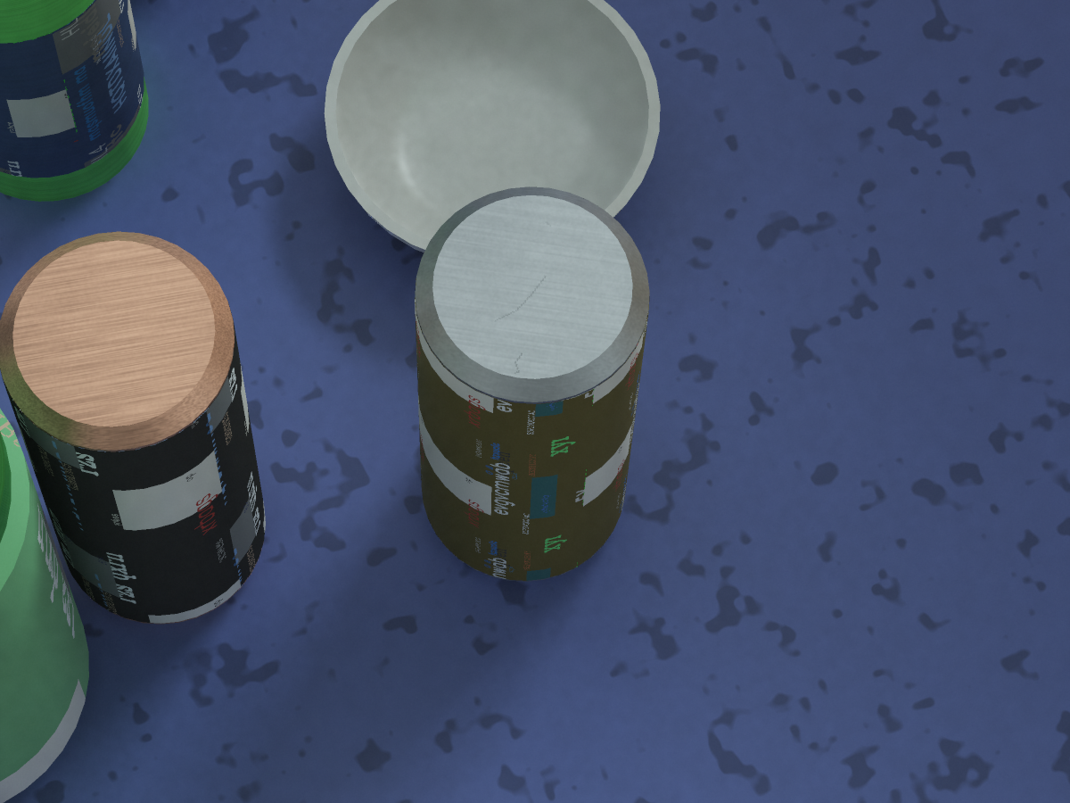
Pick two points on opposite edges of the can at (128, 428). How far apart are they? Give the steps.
True span ≈ 5.2 cm
Edges: (25, 446), (247, 409)
Apparent span = √((247 − 25)² + (446 − 409)²) = 225 px
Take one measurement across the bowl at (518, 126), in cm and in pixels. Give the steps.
True span ≈ 8.8 cm
Edges: (325, 126), (659, 126)
Apparent span = 659 − 325 = 334 px
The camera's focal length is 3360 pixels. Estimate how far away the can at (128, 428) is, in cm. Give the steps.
Depth = focal length × true span / apparent span = 3360 × 5.2 / 225 = 77.7 cm
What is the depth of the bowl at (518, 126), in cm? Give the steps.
Depth = focal length × true span / apparent span = 3360 × 8.8 / 334 = 88.5 cm
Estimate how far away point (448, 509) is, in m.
0.838
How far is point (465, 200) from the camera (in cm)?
90.5
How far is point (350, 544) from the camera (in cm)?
87.2
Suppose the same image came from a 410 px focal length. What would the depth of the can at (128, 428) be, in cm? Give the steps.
Depth = focal length × true span / apparent span = 410 × 5.2 / 225 = 9.5 cm
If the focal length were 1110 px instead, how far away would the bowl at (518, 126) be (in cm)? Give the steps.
Depth = focal length × true span / apparent span = 1110 × 8.8 / 334 = 29.2 cm
